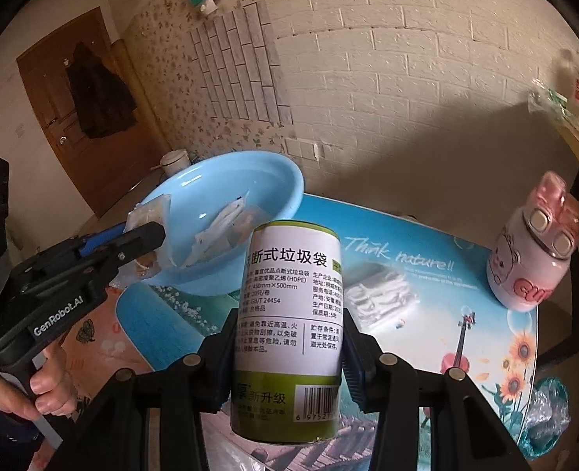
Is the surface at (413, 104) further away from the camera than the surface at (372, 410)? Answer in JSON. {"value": true}
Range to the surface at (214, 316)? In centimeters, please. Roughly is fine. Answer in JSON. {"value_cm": 27}
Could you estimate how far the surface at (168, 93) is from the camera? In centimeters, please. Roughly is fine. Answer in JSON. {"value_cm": 138}
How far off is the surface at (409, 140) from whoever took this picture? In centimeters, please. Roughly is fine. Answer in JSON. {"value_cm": 67}
